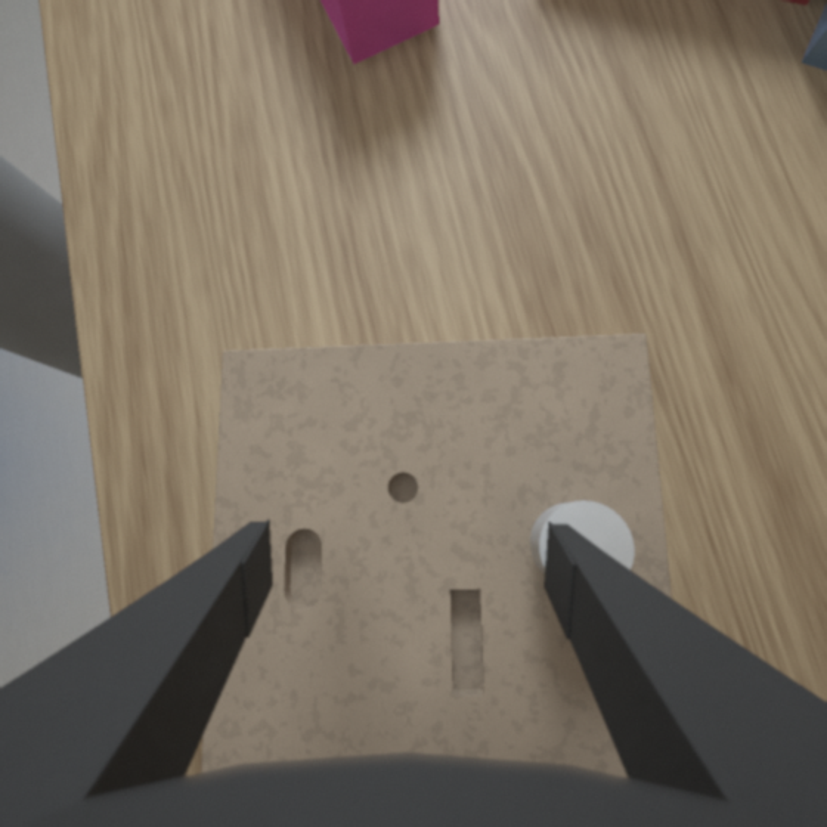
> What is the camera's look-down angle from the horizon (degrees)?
78 deg.
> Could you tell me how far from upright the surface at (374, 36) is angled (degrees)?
0 deg.
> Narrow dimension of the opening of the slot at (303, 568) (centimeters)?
1 cm.
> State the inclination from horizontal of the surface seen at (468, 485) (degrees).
0 deg.
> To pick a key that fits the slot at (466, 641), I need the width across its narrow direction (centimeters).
1 cm.
